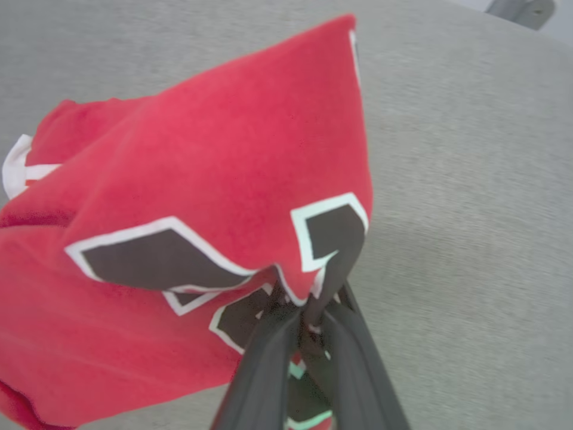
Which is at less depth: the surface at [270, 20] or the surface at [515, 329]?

The surface at [515, 329].

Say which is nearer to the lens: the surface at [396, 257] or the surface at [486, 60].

The surface at [396, 257].

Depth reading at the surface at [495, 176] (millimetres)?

218 mm.

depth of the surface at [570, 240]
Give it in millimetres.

211 mm.

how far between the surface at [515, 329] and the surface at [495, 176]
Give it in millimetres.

113 mm.

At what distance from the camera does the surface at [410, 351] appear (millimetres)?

186 mm.

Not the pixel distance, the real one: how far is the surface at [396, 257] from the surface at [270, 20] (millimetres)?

213 mm.

